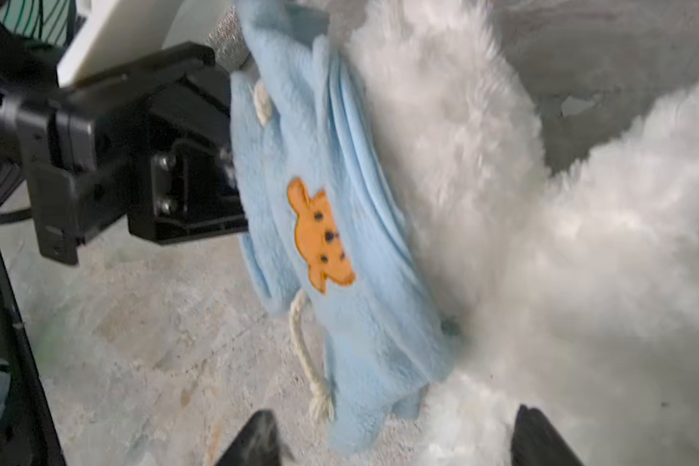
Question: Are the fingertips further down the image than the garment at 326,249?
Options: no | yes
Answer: yes

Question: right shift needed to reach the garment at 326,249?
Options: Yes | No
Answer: No

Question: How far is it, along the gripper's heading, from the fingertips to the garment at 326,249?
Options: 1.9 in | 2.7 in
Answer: 2.7 in

